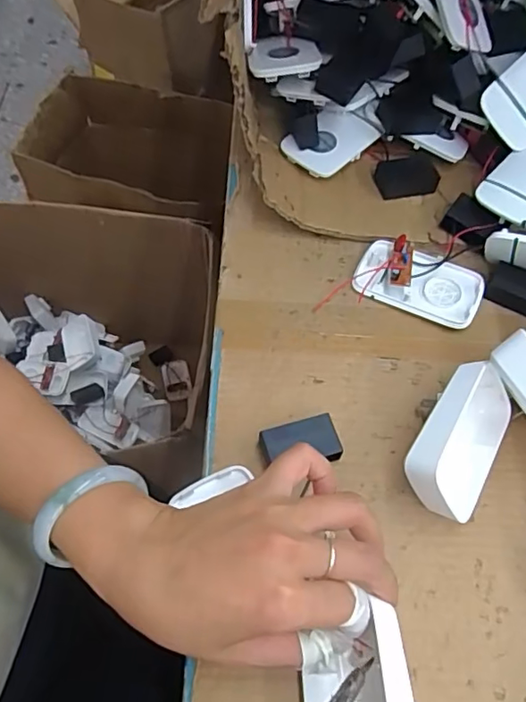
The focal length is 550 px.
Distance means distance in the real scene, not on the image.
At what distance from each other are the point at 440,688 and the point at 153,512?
188 mm

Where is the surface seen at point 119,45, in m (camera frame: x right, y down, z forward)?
(-0.354, -0.756, 1.417)

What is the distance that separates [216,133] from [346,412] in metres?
0.981

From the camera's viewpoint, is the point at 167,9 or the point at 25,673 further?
the point at 167,9

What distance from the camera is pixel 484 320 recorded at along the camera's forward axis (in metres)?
0.420

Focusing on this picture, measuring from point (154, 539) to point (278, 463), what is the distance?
71 millimetres

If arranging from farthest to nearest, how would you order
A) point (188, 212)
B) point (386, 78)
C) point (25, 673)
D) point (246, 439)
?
point (188, 212)
point (386, 78)
point (25, 673)
point (246, 439)

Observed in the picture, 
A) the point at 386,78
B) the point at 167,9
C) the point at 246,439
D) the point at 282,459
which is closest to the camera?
the point at 282,459

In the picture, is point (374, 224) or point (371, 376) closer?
point (371, 376)

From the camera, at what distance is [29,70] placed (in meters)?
1.787

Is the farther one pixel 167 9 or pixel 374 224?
pixel 167 9

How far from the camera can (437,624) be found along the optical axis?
30.9 cm

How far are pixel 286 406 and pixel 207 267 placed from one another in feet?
2.219

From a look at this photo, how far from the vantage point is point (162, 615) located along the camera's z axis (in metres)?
0.242

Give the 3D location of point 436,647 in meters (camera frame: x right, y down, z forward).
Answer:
(0.100, 0.171, 0.302)

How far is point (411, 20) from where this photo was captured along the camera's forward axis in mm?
443

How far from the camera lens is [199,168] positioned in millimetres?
1299

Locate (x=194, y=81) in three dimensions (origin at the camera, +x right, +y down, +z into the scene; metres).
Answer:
(-0.167, -0.668, 1.408)

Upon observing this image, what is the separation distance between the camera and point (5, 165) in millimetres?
1566

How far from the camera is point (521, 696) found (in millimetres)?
291

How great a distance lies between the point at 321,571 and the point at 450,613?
0.121 meters

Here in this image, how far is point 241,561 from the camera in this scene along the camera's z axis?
23.7cm

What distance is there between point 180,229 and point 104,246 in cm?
16.9
